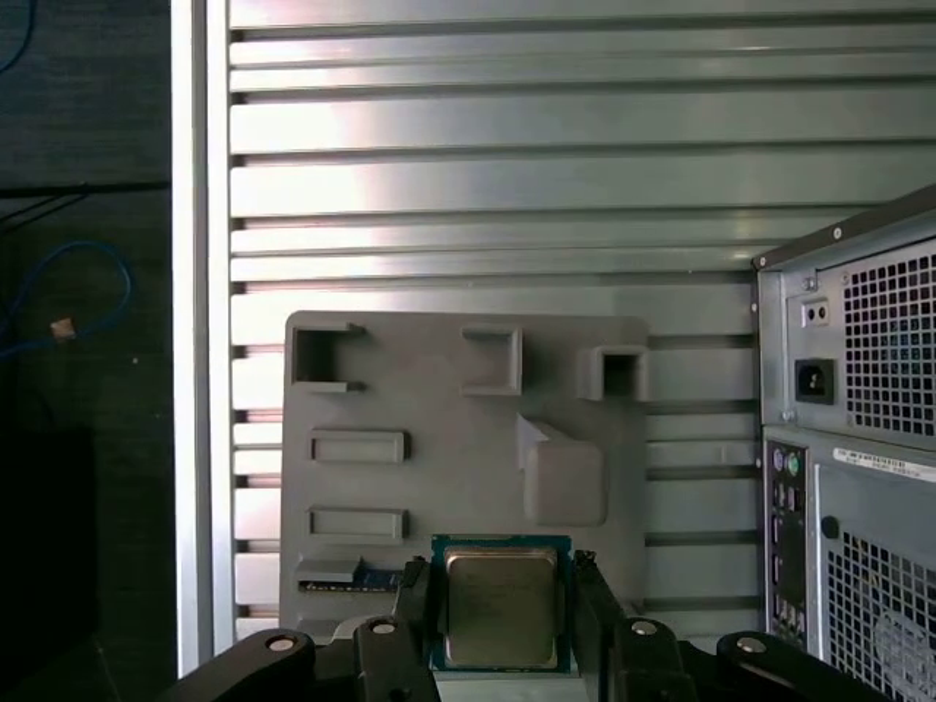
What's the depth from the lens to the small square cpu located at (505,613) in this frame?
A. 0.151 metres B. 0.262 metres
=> A. 0.151 metres
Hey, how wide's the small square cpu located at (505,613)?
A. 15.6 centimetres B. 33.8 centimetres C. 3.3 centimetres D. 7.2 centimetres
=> C. 3.3 centimetres
